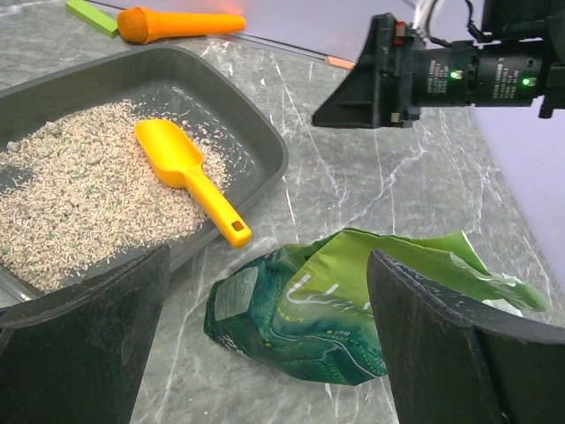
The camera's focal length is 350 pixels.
The litter box seen at (265, 141) sits 370 mm from the gripper's fingertips.
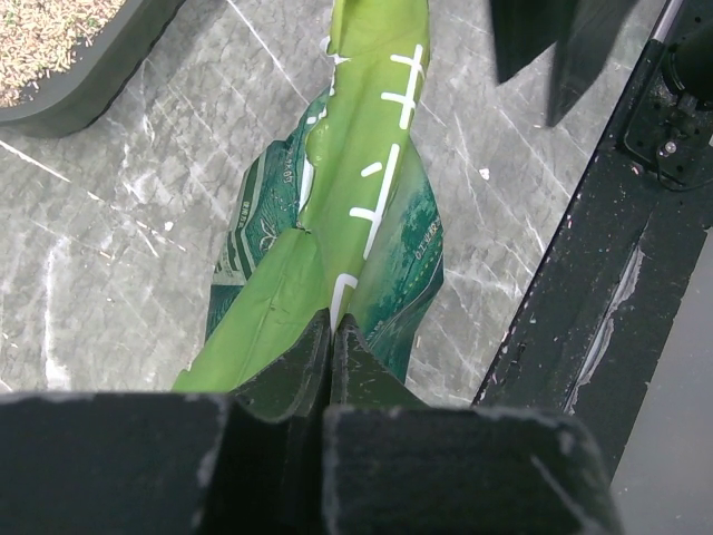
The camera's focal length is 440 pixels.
The green bag seen at (368, 201) sits 43 mm from the gripper's fingertips.
